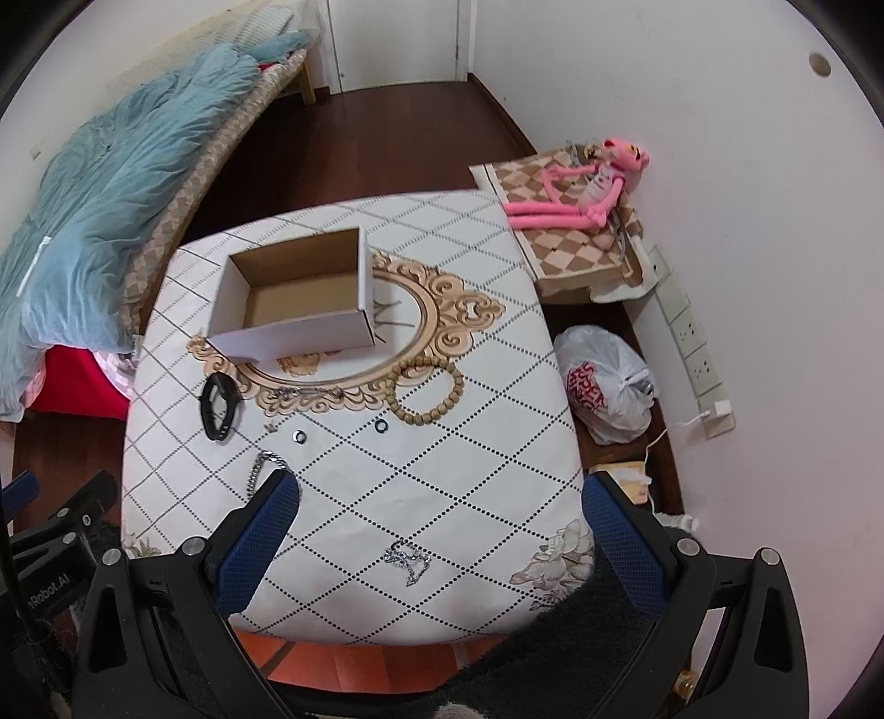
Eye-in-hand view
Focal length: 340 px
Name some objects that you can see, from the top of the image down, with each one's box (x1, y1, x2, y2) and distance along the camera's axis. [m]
- pink panther plush toy: [503, 139, 650, 231], 0.663 m
- white cardboard box: [207, 228, 375, 363], 0.401 m
- white plastic bag: [554, 325, 654, 445], 0.639 m
- wooden bead bracelet: [385, 355, 464, 426], 0.336 m
- black wristwatch: [199, 372, 241, 441], 0.325 m
- silver chain bracelet: [267, 385, 345, 401], 0.352 m
- white power adapter: [711, 400, 733, 418], 0.474 m

